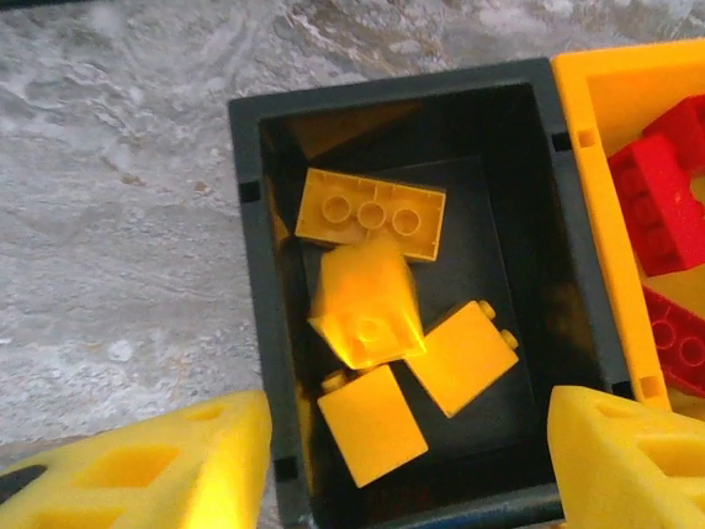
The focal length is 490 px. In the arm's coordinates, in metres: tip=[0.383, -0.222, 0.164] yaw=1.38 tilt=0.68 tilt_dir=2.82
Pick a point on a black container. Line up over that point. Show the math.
Black container: at (477, 133)
Where the gripper would land: (380, 379)
Offset right in the image: about 0.043 m
Offset up in the image: about 0.108 m
Image right, in the arm's axes = (cos(yaw), sin(yaw)) = (cos(1.38), sin(1.38)) = (0.190, 0.982)
Image up, in the arm's axes = (-sin(yaw), cos(yaw)) = (-0.982, 0.190)
Move = offset right * image right + offset up * image up = 0.043 * (0.190, 0.982) + 0.108 * (-0.982, 0.190) = (-0.098, 0.063) m
Goal = tip + move = (0.383, -0.222) + (-0.098, 0.063) = (0.285, -0.159) m
Length of the move = sqrt((-0.098)^2 + 0.063^2) = 0.117 m
Already lined up (within 0.02 m)? 0.117 >= 0.02, so no
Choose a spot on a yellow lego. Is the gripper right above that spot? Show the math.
Yellow lego: at (346, 209)
Where the gripper would land: (380, 379)
Offset right in the image: about -0.015 m
Offset up in the image: about 0.074 m
Image right, in the arm's axes = (cos(yaw), sin(yaw)) = (cos(1.38), sin(1.38)) = (0.190, 0.982)
Image up, in the arm's axes = (-sin(yaw), cos(yaw)) = (-0.982, 0.190)
Move = offset right * image right + offset up * image up = -0.015 * (0.190, 0.982) + 0.074 * (-0.982, 0.190) = (-0.076, -0.001) m
Goal = tip + move = (0.383, -0.222) + (-0.076, -0.001) = (0.307, -0.223) m
Length of the move = sqrt((-0.076)^2 + (-0.001)^2) = 0.076 m
Lined up (within 0.02 m)? 0.076 >= 0.02, so no
